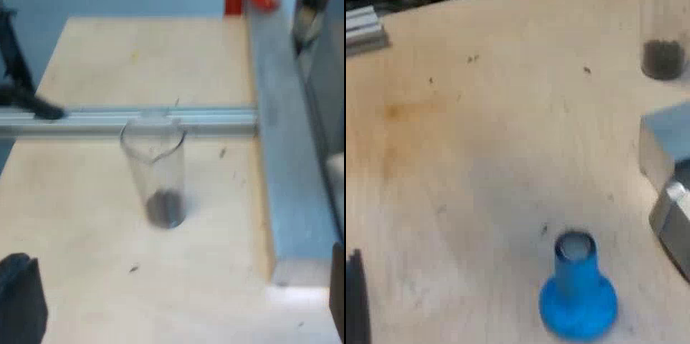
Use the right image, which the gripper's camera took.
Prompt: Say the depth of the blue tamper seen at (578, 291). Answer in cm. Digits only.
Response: 40.8

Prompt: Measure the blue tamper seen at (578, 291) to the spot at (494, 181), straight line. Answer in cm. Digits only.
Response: 14.5

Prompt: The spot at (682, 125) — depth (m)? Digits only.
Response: 0.478

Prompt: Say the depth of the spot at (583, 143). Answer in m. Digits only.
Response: 0.544

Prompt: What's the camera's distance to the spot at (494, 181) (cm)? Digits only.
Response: 52.6

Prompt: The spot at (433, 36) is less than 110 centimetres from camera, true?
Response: Yes

